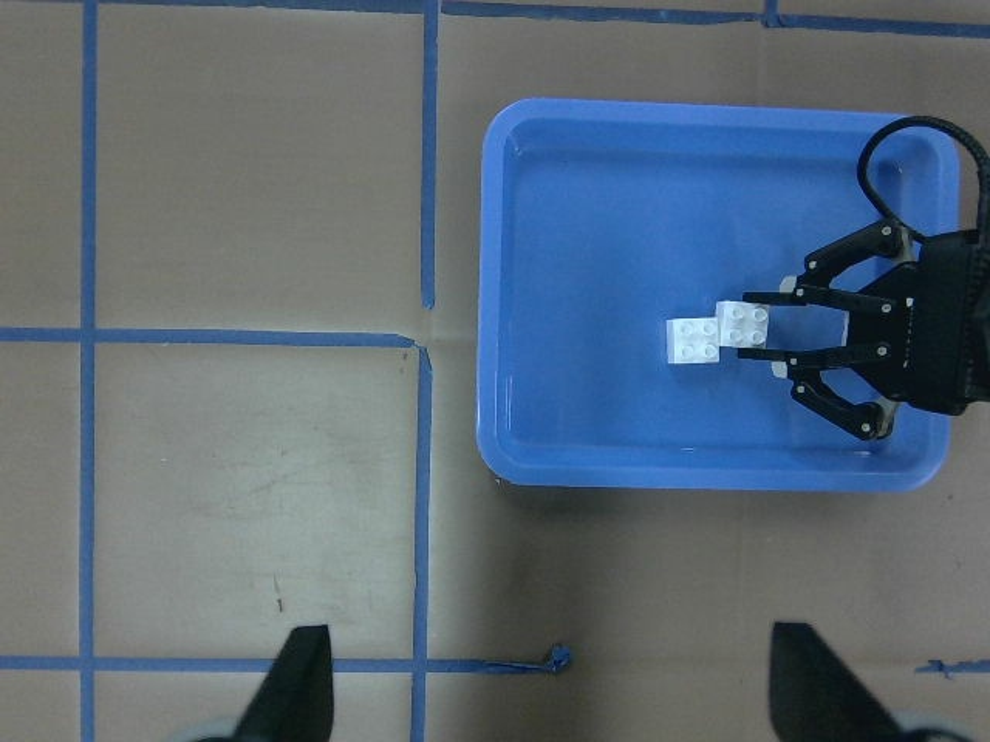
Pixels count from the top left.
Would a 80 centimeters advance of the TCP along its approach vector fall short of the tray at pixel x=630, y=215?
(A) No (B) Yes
A
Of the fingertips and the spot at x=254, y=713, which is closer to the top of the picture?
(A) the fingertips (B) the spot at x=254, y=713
A
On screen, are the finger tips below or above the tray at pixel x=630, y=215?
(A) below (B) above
A
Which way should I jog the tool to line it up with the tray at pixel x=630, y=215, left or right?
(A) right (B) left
A
